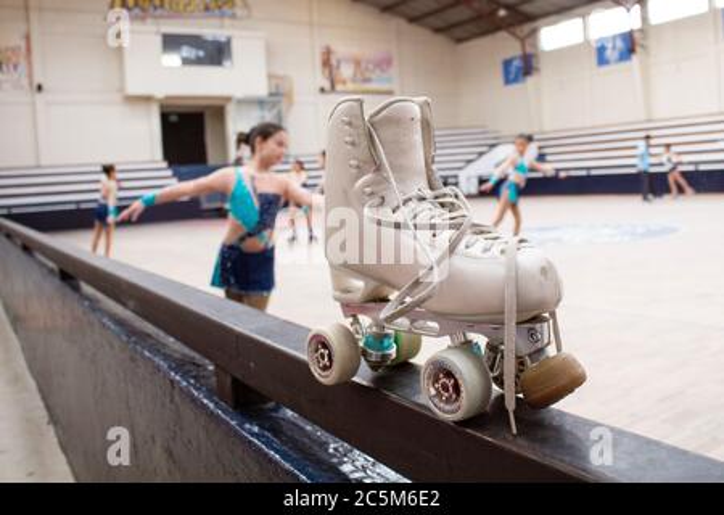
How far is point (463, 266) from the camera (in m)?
0.67
